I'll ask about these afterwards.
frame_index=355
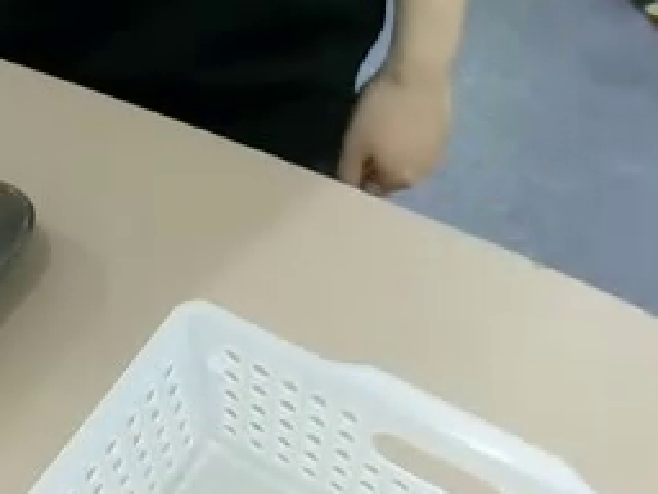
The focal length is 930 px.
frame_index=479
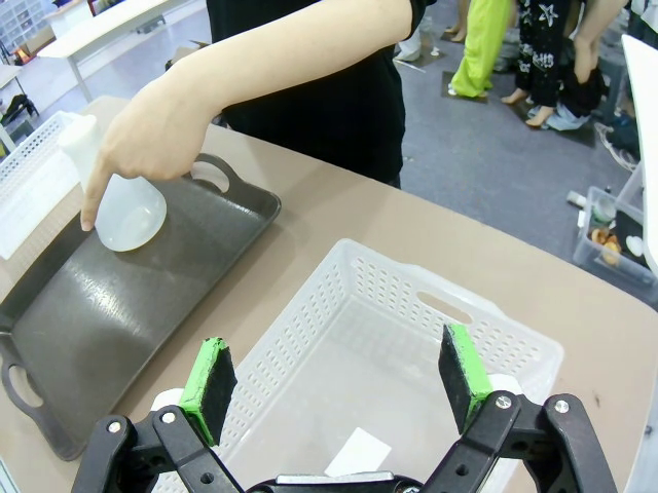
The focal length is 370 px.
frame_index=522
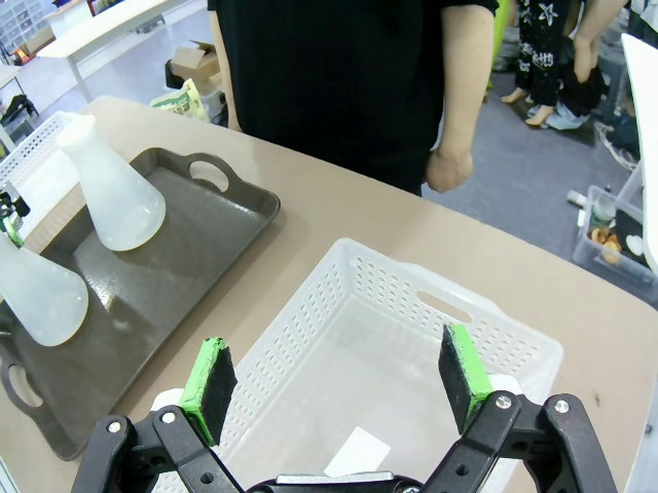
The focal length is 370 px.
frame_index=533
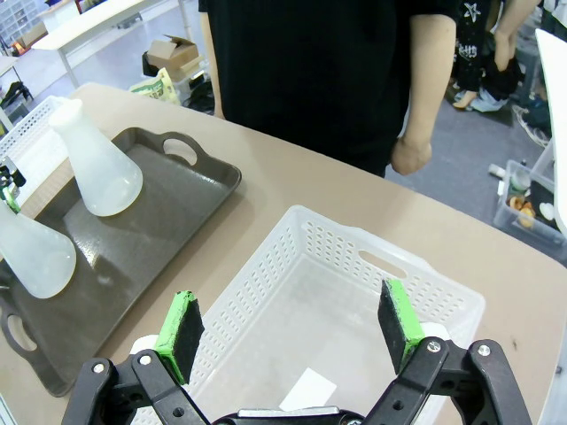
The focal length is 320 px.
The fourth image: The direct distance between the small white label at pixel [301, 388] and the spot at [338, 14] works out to 0.455 m.
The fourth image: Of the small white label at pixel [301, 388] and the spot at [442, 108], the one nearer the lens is the small white label at pixel [301, 388].
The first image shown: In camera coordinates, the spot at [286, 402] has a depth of 0.332 m.
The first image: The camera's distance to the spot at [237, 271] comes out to 0.436 m.
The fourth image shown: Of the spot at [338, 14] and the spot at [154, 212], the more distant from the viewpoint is the spot at [154, 212].
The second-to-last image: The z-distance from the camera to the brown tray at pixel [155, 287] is 0.404 m.
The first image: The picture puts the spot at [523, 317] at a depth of 0.427 m.
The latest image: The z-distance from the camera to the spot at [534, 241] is 1.250 m.
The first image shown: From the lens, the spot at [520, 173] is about 1.814 m away.
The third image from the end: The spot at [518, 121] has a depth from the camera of 1.984 m.
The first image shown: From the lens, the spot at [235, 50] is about 0.569 m away.
